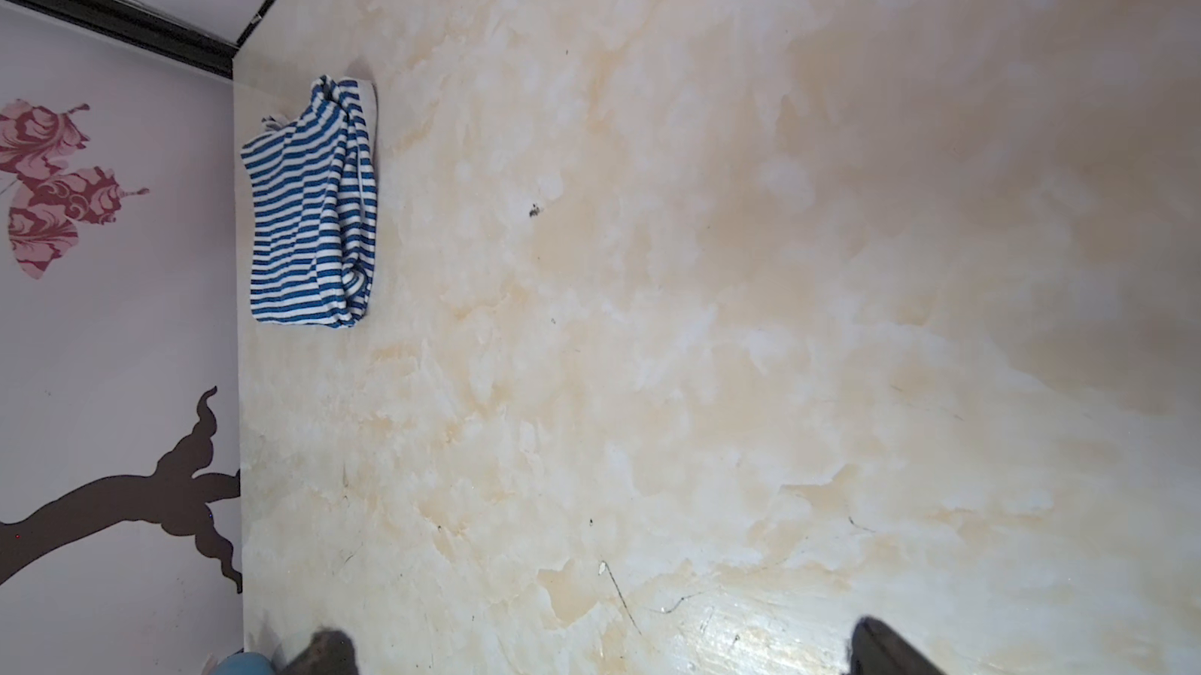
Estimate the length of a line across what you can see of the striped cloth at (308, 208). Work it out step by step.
Actual span ≈ 17.6 cm
Edge pixels: (307, 105), (310, 324)
Apparent span = √((310 − 307)² + (324 − 105)²) = 219 px
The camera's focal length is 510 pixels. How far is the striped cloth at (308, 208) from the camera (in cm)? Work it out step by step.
Distance = focal length × actual span / apparent span = 510 × 17.6 / 219 = 41.0 cm
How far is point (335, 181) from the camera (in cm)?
39.2
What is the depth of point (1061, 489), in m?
0.14
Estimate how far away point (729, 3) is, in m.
0.21
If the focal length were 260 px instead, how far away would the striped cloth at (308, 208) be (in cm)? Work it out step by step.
Distance = focal length × actual span / apparent span = 260 × 17.6 / 219 = 20.9 cm
